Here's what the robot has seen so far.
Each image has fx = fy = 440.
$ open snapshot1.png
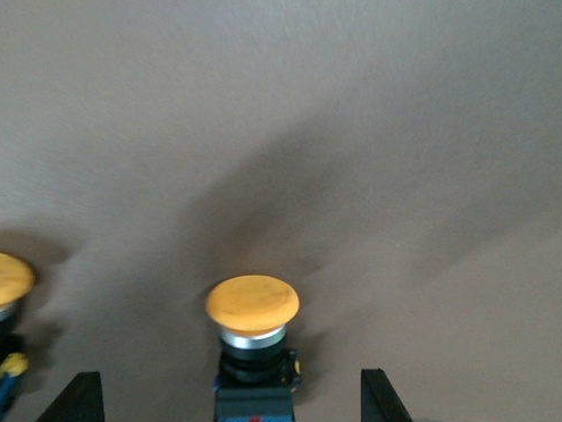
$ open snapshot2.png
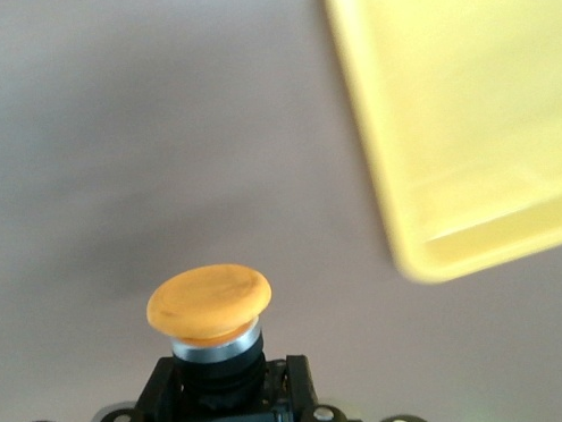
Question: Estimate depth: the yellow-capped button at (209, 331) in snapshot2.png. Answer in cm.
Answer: 12.3 cm

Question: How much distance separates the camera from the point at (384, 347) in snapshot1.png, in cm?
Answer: 21.8 cm

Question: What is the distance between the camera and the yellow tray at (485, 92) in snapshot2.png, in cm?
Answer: 32.0 cm

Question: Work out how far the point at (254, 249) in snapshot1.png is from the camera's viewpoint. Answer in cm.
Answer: 19.8 cm

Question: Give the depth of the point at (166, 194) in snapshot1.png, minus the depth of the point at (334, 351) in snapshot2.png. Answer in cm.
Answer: -23.0 cm

